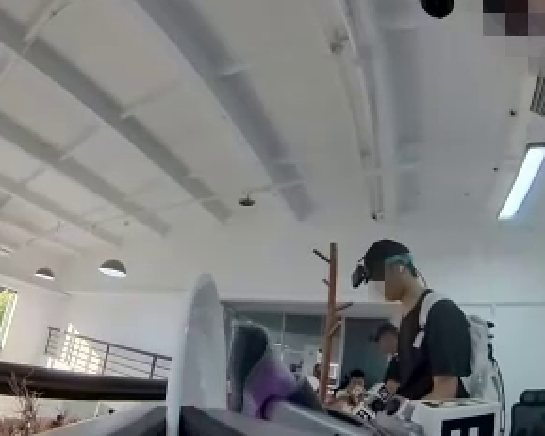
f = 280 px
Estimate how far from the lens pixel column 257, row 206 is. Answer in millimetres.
5281 mm or so.

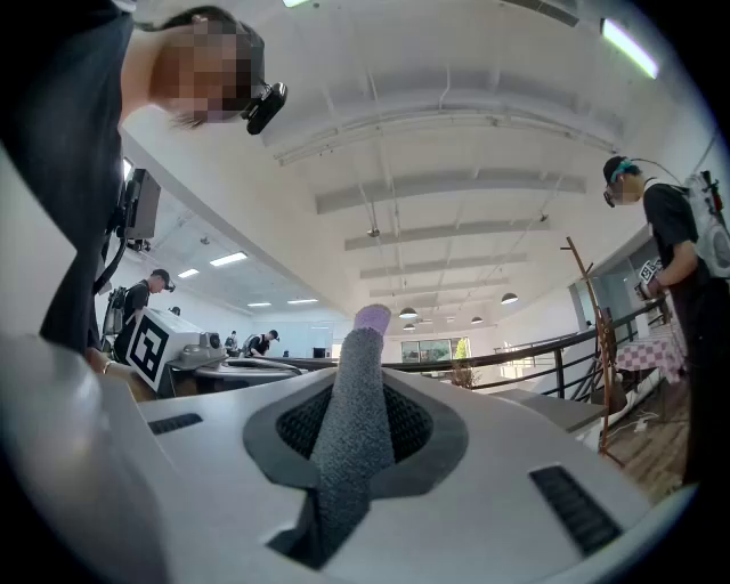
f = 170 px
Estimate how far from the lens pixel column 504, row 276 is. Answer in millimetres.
5430 mm or so.

